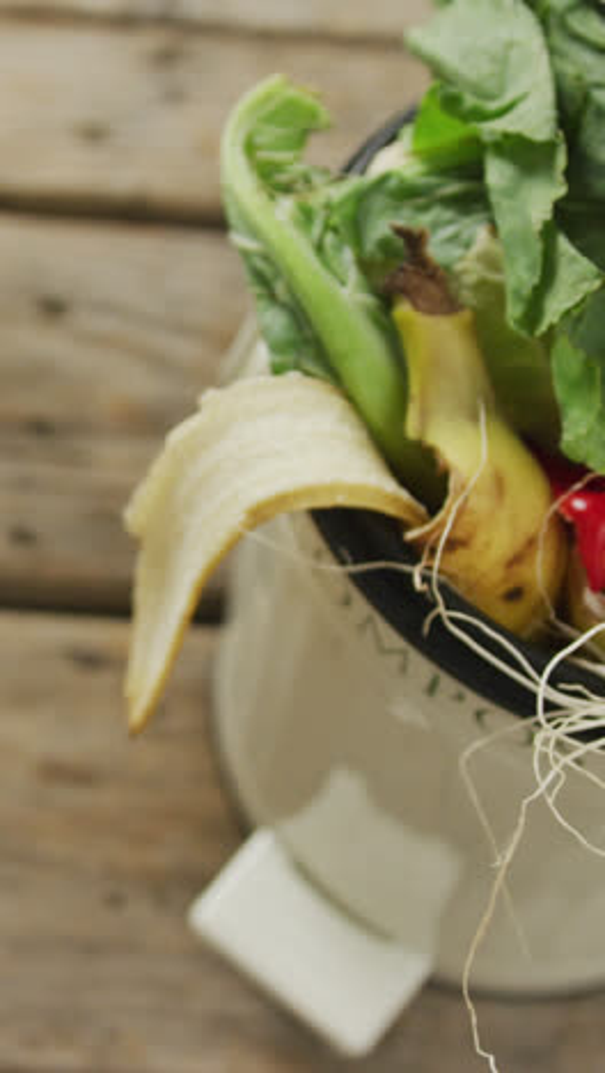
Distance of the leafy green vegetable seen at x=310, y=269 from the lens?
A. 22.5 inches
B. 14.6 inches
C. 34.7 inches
A
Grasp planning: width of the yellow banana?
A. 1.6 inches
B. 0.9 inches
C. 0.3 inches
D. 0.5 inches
A
